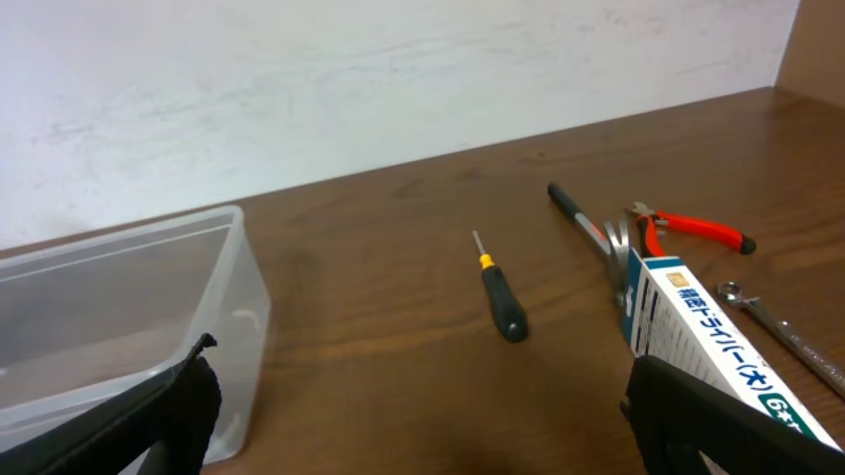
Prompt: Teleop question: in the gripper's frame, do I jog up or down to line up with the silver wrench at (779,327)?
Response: Down

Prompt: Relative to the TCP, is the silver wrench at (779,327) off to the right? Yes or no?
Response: Yes

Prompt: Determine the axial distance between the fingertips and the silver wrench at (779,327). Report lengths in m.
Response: 0.154 meters

